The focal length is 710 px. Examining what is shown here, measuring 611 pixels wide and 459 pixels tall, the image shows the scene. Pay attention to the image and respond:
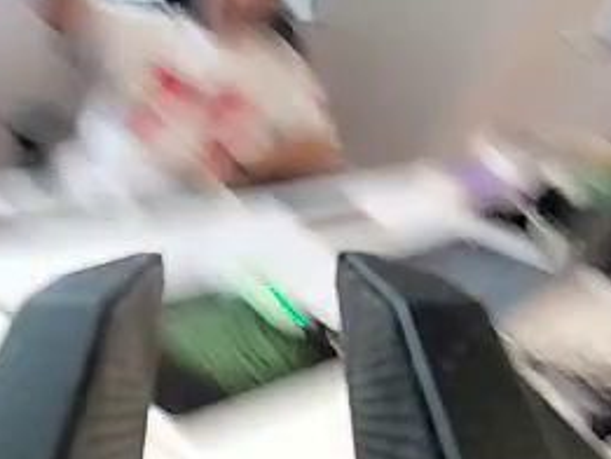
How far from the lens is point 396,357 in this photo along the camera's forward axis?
0.239 ft

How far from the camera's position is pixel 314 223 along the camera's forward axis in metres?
1.132

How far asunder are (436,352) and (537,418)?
10 mm

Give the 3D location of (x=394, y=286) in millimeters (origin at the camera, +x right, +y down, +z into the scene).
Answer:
(10, 7, 82)

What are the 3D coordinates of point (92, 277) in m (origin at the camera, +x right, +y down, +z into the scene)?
(-0.025, 0.006, 0.080)

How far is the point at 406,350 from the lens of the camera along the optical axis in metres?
0.071

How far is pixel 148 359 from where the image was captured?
0.092 m

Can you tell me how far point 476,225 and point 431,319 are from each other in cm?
126.6

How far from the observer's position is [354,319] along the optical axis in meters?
0.090

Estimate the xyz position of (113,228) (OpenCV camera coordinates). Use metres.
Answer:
(-0.259, -0.002, 0.935)

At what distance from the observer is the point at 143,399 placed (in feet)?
0.292

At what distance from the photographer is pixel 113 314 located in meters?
0.074

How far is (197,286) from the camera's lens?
0.835 meters

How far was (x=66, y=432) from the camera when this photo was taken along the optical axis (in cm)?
6.1
